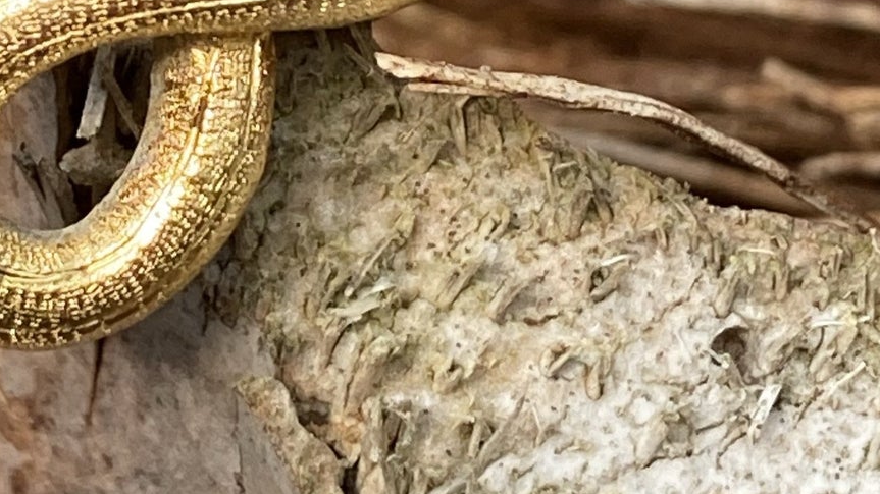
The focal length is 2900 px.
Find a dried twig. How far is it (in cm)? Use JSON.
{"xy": [612, 105], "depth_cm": 9.5}
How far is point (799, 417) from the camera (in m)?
0.093
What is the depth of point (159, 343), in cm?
9.7
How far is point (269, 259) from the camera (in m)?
0.096
